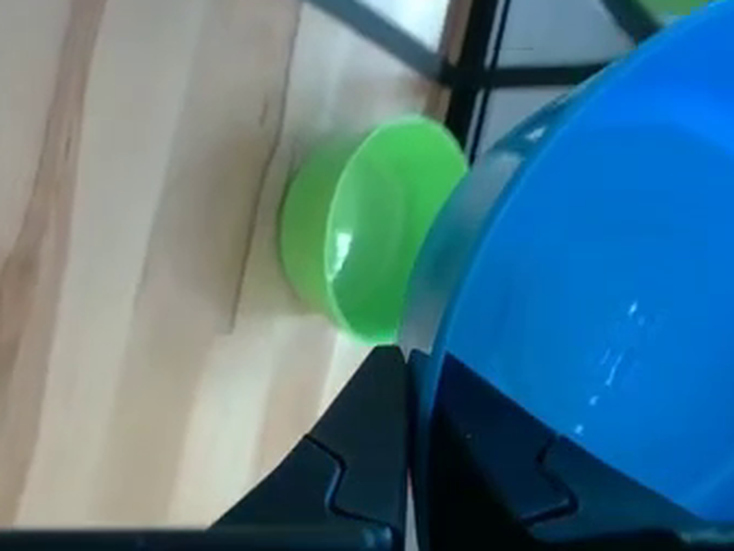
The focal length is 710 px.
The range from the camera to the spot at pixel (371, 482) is 6.5 cm.
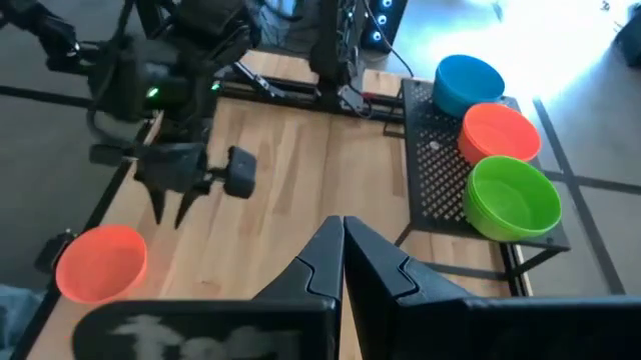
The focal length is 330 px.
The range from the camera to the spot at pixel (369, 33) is 225.4 cm.
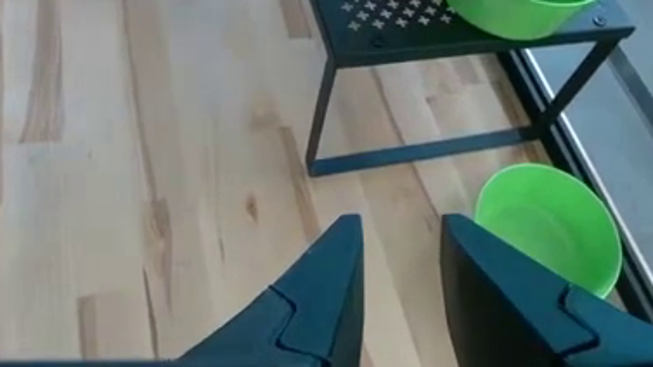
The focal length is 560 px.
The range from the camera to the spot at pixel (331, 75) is 35.5 cm.
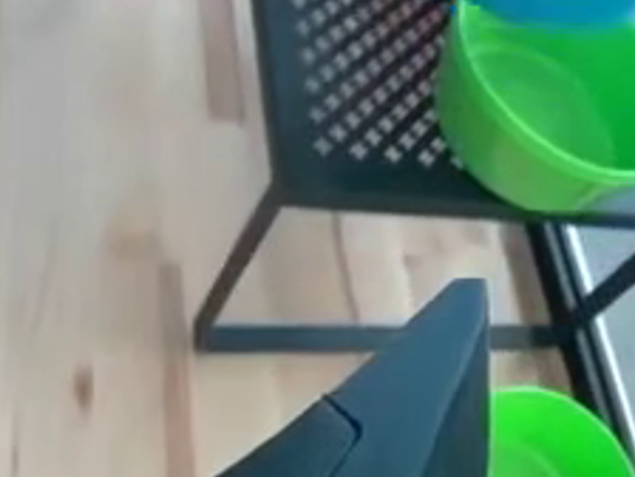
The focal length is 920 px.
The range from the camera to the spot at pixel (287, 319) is 51.9 cm.
